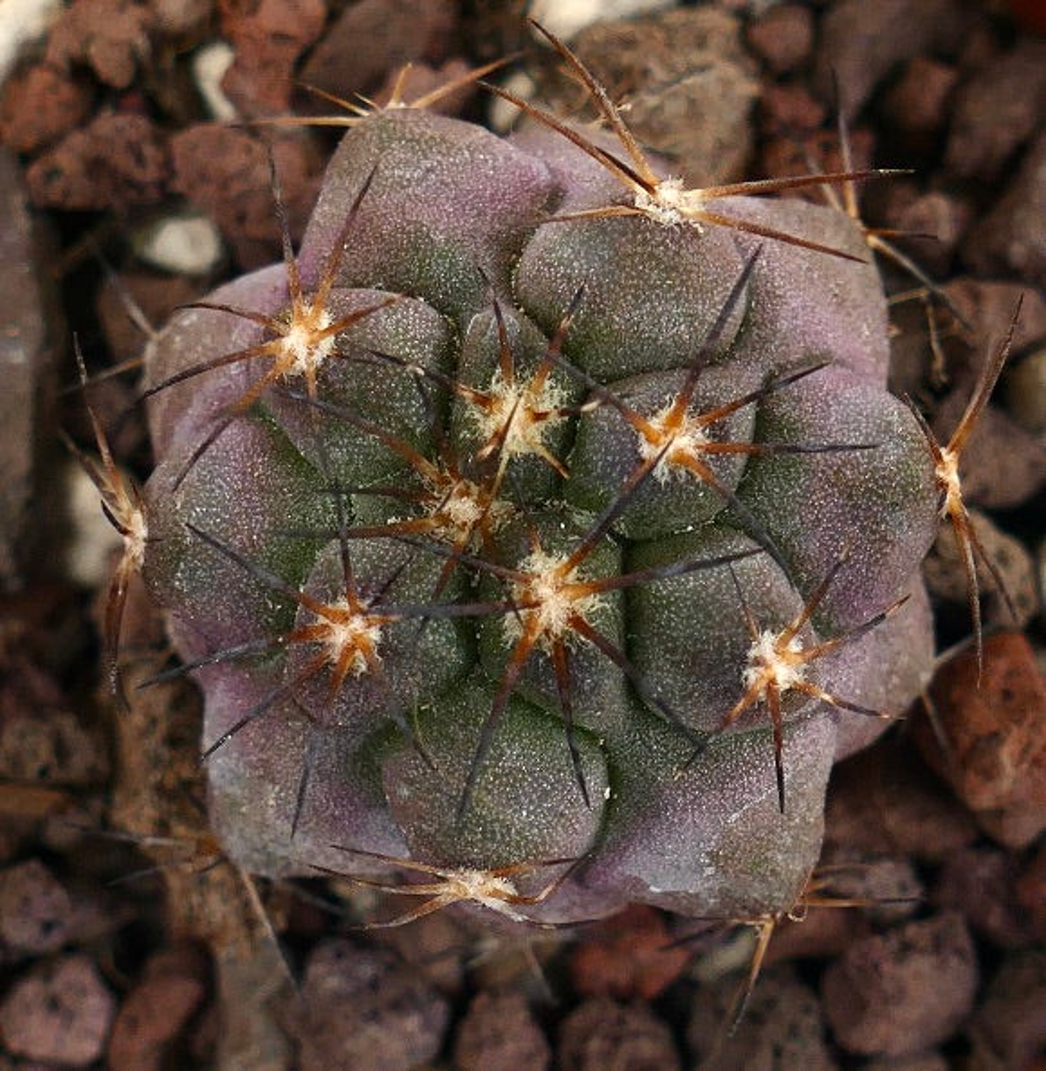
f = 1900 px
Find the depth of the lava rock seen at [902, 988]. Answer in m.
0.125 meters.
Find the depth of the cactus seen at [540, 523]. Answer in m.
0.094 meters.
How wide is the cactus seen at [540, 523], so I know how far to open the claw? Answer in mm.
About 40 millimeters.
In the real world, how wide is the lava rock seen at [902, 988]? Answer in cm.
Somewhere near 0.8 centimeters.
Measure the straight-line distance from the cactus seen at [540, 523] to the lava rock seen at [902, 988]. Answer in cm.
About 5.0 centimeters, straight-line.
